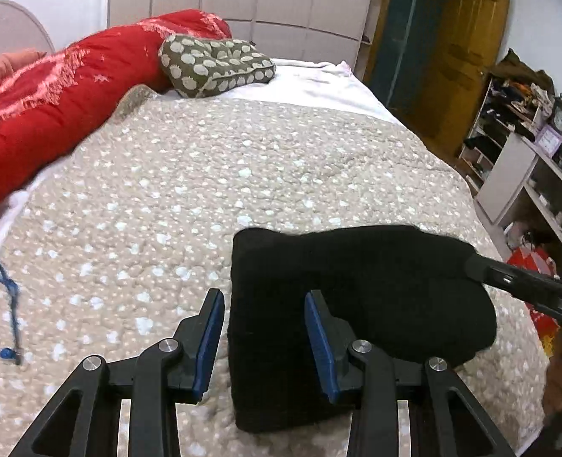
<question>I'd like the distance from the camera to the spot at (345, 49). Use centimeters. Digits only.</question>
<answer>173.5</answer>
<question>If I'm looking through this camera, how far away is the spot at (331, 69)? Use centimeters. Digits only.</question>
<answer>112.5</answer>
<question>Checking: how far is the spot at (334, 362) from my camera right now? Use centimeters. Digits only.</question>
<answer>7.3</answer>
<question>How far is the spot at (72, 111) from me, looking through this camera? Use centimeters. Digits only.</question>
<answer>33.7</answer>
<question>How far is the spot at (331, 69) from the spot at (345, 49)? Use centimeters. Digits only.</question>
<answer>94.8</answer>
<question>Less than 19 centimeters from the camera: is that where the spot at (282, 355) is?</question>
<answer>yes</answer>
